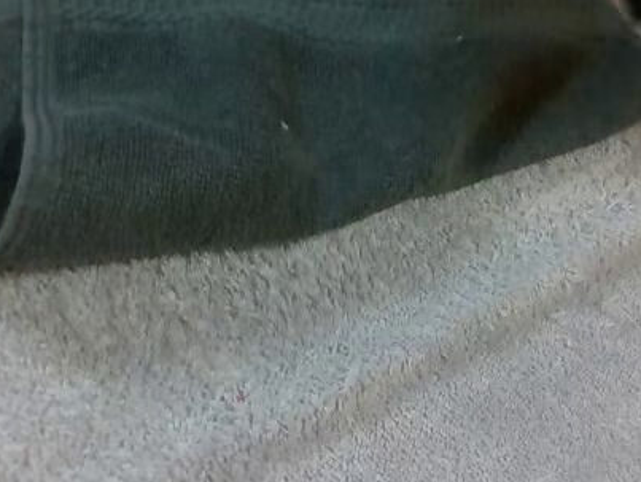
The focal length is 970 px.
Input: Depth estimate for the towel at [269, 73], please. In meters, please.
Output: 0.334 m
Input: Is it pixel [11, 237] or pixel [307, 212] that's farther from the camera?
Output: Pixel [307, 212]
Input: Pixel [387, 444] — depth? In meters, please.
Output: 0.315 m
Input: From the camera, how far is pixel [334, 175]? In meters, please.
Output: 0.337 m
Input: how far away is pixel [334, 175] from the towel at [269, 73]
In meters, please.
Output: 0.041 m
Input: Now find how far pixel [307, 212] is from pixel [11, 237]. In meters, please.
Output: 0.096 m
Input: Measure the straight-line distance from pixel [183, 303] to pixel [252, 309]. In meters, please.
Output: 0.022 m
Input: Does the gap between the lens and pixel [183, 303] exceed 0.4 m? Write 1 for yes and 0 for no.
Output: 0
